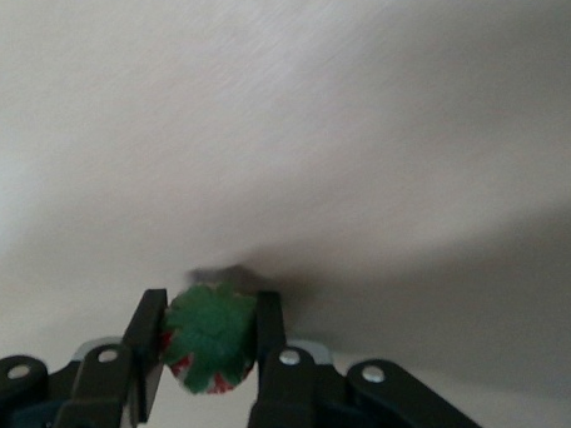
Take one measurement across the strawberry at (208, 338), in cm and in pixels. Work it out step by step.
True size: about 2.9 cm
Edge pixels: (207, 393), (209, 286)
Apparent size = sqrt((209 - 207)^2 + (393 - 286)^2) = 107 px
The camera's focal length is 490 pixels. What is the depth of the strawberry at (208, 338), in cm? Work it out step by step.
Distance from the camera = focal length * true size / apparent size = 490 * 2.9 / 107 = 13.3 cm
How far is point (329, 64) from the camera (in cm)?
13.0
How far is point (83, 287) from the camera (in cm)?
19.2
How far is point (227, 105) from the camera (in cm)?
14.6
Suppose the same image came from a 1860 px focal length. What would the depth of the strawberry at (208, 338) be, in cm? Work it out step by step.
Distance from the camera = focal length * true size / apparent size = 1860 * 2.9 / 107 = 50.4 cm
